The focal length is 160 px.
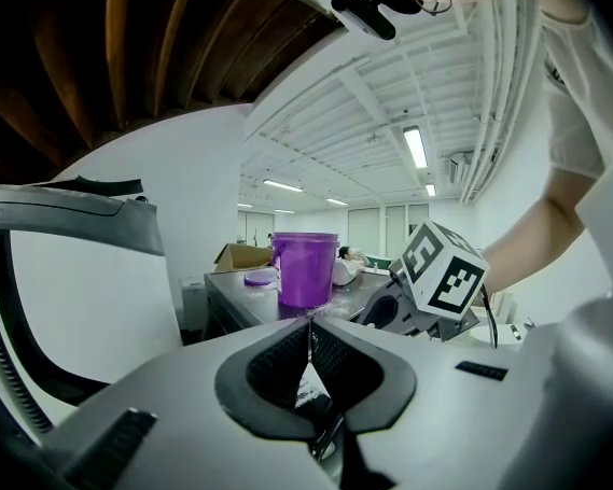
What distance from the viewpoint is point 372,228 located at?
15.207 ft

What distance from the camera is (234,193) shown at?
1.535 m

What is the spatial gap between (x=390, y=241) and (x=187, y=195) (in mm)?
4878

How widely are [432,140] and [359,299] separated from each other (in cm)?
259.4

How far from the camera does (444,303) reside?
0.391 feet

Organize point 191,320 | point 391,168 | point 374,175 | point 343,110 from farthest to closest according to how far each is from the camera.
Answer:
point 374,175 > point 391,168 > point 343,110 > point 191,320

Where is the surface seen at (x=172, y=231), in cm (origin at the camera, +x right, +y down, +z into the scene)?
(-110.0, -10.2, 111.8)

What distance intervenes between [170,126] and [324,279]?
5.389 feet

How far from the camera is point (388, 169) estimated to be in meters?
3.006

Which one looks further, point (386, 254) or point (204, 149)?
point (386, 254)

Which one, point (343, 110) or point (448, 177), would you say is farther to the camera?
point (448, 177)

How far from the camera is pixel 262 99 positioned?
123.9 cm

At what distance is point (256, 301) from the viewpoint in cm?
36.6

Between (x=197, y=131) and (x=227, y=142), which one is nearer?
(x=197, y=131)

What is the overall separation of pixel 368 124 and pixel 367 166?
4.228ft

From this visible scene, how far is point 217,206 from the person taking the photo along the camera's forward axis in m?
1.410

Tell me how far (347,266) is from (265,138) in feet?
8.266

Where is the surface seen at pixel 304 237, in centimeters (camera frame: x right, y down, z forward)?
(-0.4, -1.5, 32.3)

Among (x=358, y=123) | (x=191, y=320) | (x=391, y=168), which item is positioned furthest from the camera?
(x=391, y=168)

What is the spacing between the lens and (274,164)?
3079mm

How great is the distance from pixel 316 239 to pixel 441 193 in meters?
5.202

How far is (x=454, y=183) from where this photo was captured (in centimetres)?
290.0

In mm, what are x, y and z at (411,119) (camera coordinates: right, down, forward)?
(1209, -1437, 1367)
